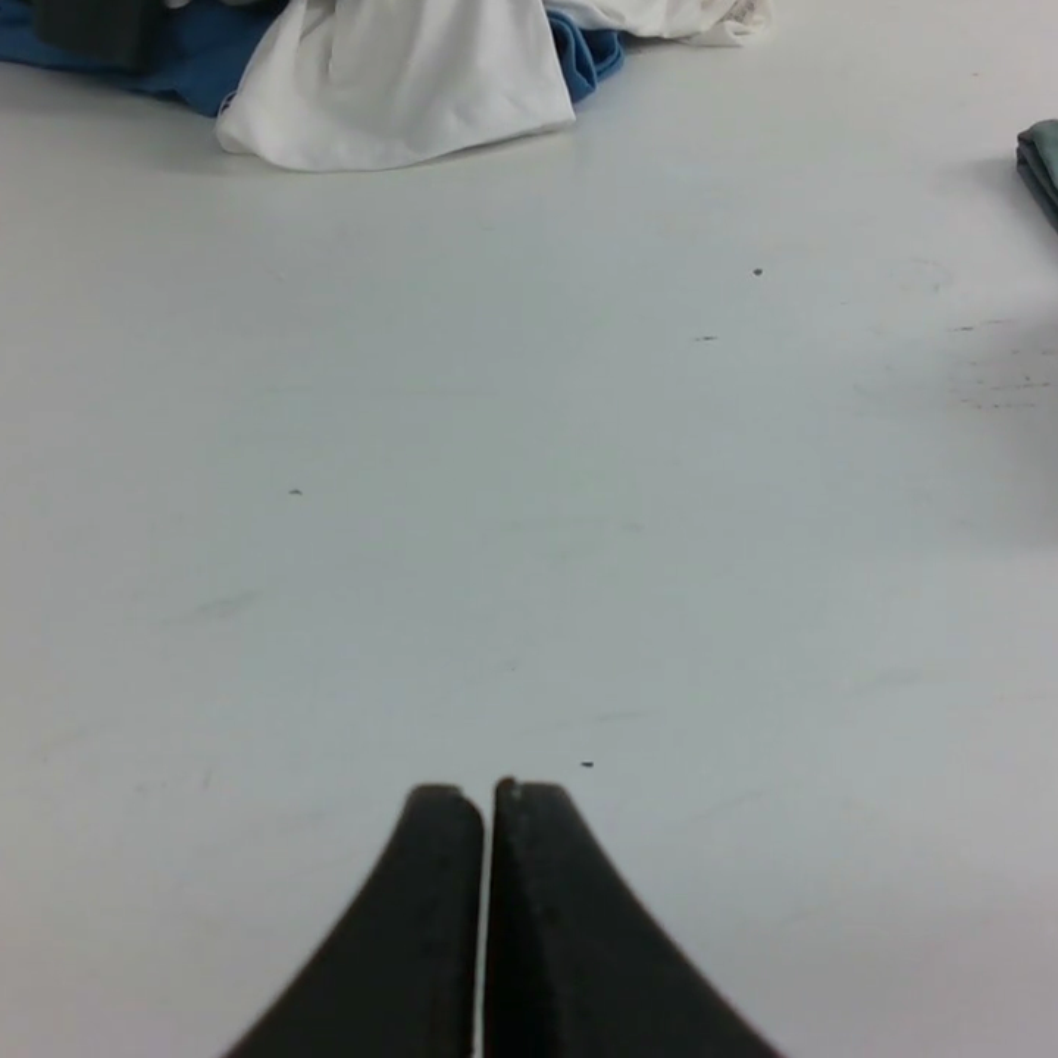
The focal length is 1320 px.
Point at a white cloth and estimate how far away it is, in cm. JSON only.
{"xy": [390, 83], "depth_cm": 55.1}
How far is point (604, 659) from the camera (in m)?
0.315
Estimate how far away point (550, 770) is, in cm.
28.9
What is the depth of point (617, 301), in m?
0.446
